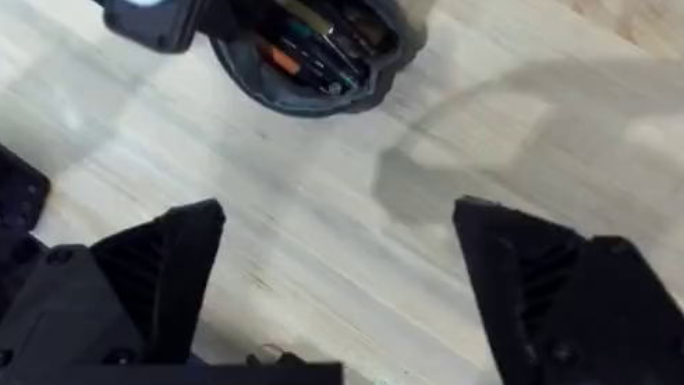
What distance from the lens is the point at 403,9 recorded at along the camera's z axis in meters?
0.399

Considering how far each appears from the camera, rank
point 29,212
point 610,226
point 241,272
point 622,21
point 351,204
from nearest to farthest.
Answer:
1. point 622,21
2. point 610,226
3. point 351,204
4. point 241,272
5. point 29,212

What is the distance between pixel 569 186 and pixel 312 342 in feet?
0.878

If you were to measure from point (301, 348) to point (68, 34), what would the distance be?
37.8 centimetres

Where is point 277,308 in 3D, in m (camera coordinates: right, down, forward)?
(-0.061, 0.111, 0.491)

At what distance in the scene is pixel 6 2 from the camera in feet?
1.629

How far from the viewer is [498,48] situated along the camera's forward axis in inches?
15.29

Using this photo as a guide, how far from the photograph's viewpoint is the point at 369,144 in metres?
0.431

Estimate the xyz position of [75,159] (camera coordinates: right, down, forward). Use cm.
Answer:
(-27.2, -3.4, 51.6)

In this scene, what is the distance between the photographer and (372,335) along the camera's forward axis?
47.1cm

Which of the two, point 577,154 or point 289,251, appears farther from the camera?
point 289,251

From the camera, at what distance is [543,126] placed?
1.286 ft

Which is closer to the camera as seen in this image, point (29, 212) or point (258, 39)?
point (258, 39)

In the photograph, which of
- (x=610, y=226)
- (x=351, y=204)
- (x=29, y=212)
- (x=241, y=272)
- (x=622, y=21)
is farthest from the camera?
(x=29, y=212)

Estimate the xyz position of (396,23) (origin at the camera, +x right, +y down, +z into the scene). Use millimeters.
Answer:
(38, -118, 352)

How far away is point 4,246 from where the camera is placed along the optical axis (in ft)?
5.169

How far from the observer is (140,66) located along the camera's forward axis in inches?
18.62

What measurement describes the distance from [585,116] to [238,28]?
0.860 feet

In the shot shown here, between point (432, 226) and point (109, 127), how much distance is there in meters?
0.325

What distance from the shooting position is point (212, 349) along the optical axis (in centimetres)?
52.3

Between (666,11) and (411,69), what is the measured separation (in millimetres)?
181

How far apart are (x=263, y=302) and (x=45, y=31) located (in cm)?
34.1

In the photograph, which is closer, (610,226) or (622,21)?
(622,21)
